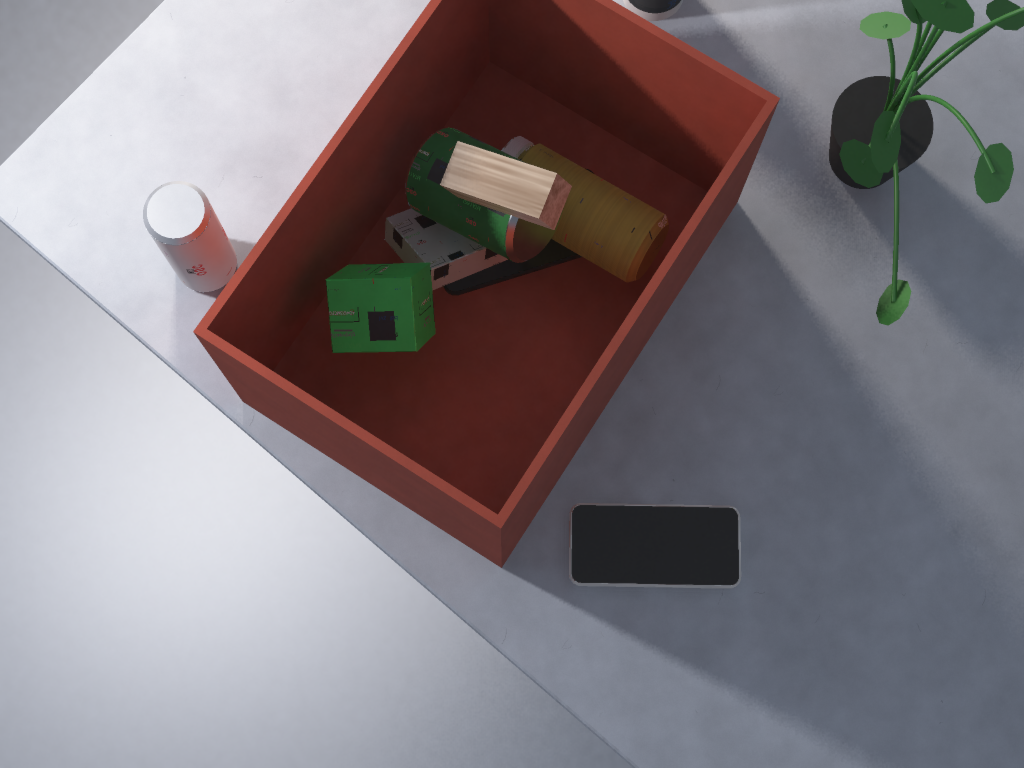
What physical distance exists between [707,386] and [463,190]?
29.3cm

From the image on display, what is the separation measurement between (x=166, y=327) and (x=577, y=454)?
1.204 ft

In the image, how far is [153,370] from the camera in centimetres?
225.1

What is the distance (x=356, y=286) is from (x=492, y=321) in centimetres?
16.3

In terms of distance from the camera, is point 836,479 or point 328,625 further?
point 328,625

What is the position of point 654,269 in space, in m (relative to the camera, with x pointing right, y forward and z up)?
(0.123, 1.365, 0.099)

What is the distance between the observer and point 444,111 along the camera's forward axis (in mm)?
1368

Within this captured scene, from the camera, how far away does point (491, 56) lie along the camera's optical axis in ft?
4.584

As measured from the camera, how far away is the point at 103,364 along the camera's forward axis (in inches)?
88.71

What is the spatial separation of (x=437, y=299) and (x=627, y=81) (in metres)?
0.245

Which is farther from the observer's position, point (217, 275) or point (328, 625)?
point (328, 625)

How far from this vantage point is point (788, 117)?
4.598 feet

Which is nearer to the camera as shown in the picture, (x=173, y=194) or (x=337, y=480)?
(x=173, y=194)

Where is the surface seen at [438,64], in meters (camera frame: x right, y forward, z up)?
(-0.059, 1.273, 0.257)

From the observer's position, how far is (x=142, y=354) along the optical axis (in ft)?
7.405

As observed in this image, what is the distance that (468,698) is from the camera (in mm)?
2145

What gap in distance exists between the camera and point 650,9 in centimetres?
140.2
